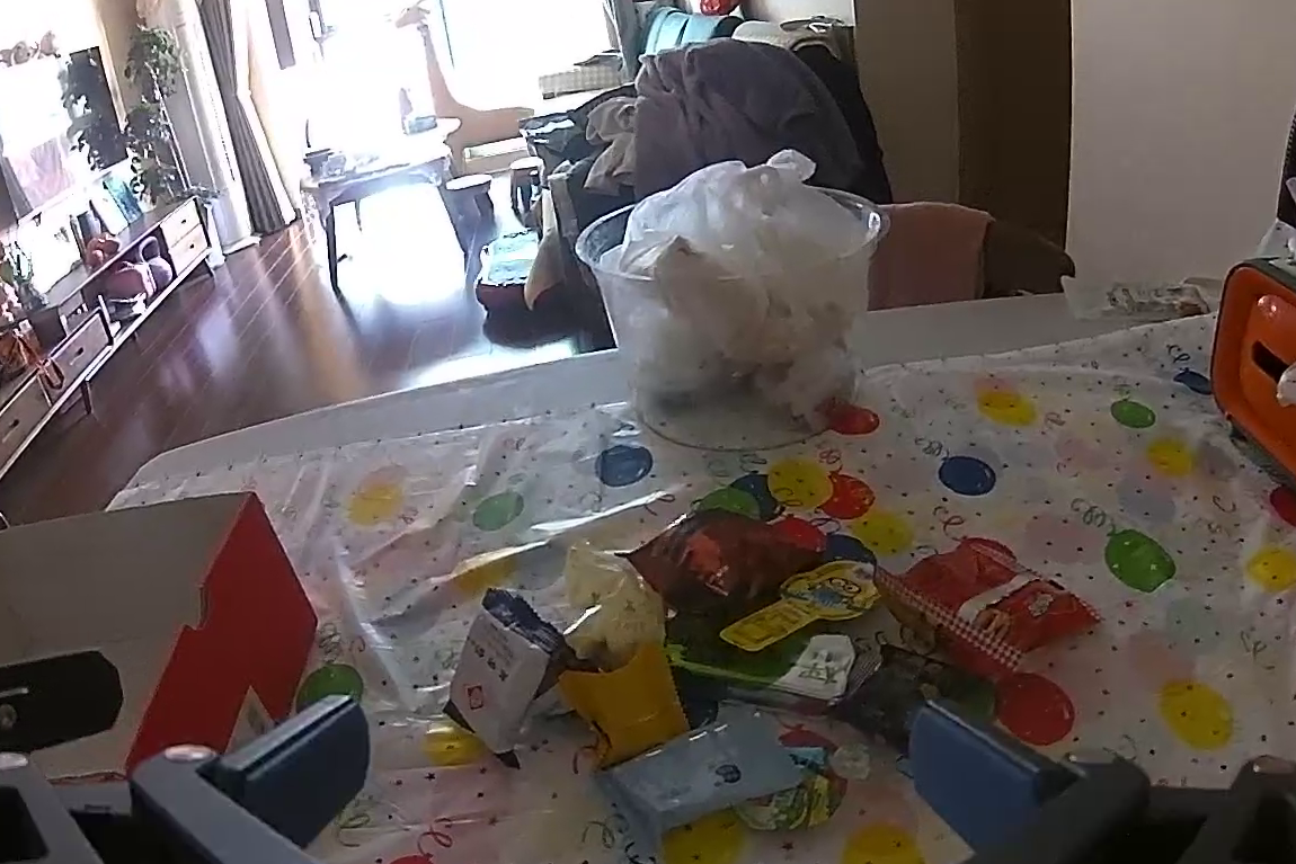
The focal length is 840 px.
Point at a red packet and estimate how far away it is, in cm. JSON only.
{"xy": [994, 606], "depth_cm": 40.0}
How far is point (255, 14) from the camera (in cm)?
388.8
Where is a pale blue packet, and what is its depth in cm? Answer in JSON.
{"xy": [702, 775], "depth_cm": 36.8}
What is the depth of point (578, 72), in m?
4.191
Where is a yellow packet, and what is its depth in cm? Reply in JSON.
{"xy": [627, 702], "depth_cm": 39.9}
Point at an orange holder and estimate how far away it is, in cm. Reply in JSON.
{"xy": [1261, 318], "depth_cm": 47.9}
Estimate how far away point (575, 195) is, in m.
1.959
